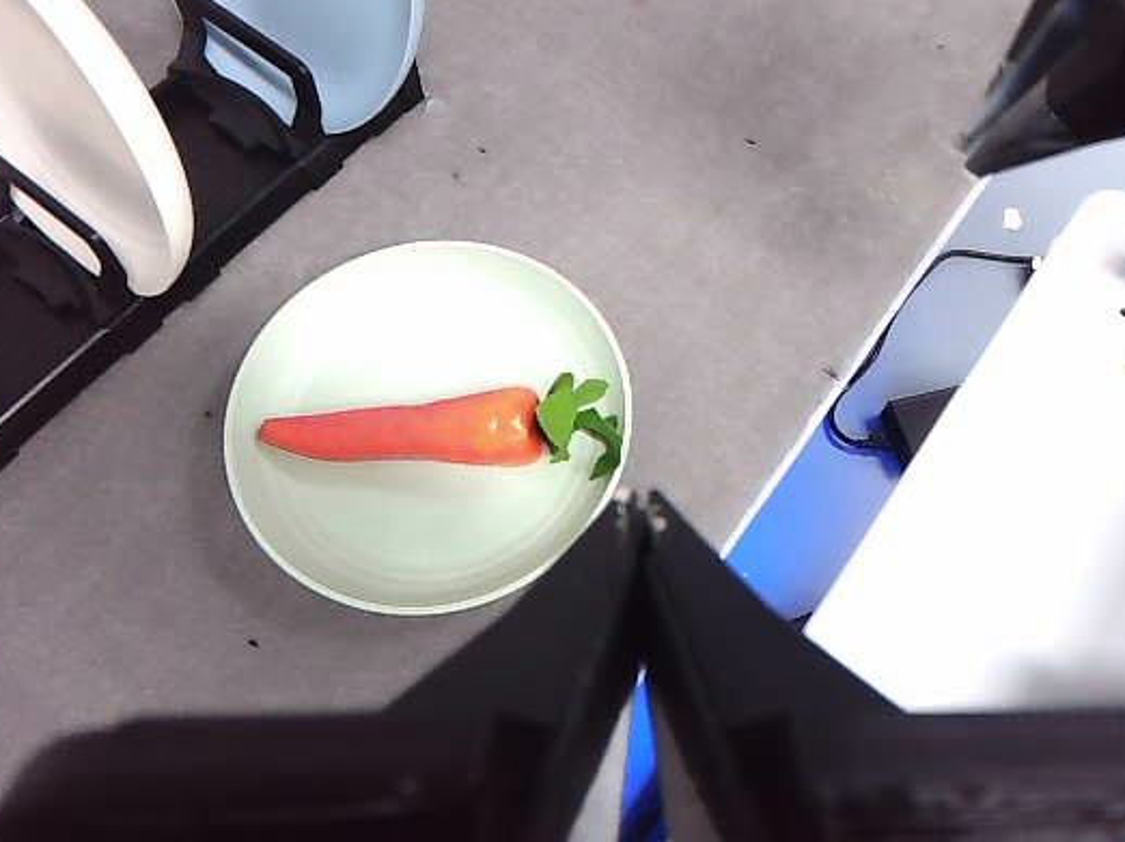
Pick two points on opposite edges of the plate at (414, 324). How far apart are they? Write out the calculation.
Real size ≈ 18.8 cm
Opposite edges: (427, 244), (427, 612)
Size in pixels = 612 − 244 = 368 px
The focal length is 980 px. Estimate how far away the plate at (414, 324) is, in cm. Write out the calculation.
Depth = focal length × real size / size in pixels = 980 × 18.8 / 368 = 50.1 cm
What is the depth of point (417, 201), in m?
0.58
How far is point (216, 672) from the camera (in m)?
0.45
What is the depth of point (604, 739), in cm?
9.9
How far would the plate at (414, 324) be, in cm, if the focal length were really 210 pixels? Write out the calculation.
Depth = focal length × real size / size in pixels = 210 × 18.8 / 368 = 10.7 cm
